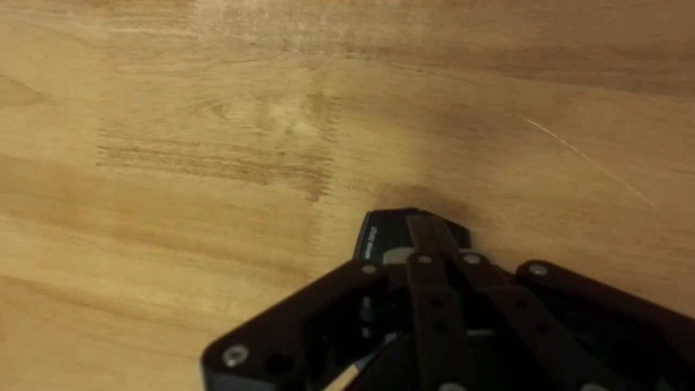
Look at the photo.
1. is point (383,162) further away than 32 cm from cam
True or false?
false
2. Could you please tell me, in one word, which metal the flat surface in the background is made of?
Wood
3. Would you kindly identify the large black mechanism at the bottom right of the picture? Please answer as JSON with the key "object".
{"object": "gripper"}
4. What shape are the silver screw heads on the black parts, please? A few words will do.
Round, like small discs
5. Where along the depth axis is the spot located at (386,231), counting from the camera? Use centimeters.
19.1
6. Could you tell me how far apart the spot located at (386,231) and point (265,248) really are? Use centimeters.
7.8
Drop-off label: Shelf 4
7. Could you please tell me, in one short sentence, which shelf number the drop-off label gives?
The label gives shelf 4.
